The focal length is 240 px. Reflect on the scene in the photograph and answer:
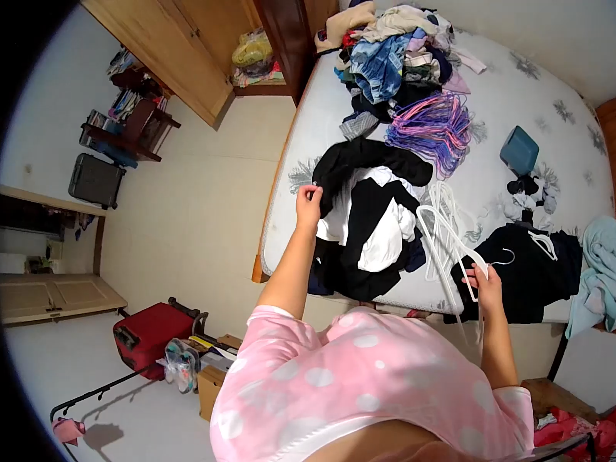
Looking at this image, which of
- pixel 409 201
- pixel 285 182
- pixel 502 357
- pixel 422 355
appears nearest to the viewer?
pixel 422 355

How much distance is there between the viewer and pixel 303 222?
54.5 centimetres

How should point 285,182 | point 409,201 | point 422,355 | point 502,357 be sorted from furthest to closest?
1. point 285,182
2. point 409,201
3. point 502,357
4. point 422,355

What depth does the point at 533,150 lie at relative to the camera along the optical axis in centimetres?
69.5

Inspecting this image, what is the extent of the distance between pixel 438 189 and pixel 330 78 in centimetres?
74.2

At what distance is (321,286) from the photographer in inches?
35.24

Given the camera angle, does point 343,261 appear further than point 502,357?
Yes

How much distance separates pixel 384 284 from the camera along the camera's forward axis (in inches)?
32.82

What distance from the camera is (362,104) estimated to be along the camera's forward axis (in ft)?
3.014

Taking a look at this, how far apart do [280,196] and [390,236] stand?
493mm

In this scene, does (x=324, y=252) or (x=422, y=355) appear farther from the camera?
(x=324, y=252)

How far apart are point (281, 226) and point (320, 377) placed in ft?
2.527

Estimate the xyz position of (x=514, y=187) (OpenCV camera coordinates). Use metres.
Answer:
(0.909, -0.212, 0.742)

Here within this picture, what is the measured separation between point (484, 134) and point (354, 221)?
32.54 inches

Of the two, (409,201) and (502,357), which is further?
(409,201)

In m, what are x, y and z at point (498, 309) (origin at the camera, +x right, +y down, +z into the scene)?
(0.391, 0.167, 0.354)

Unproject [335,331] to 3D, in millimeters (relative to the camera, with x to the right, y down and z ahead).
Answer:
(51, 201, 439)

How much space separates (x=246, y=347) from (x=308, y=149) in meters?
0.865

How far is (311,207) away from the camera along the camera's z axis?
0.557 meters

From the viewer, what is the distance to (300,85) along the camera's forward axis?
1058mm

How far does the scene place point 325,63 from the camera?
3.351 feet

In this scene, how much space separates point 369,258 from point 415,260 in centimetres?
22.2

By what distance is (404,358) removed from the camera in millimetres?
264
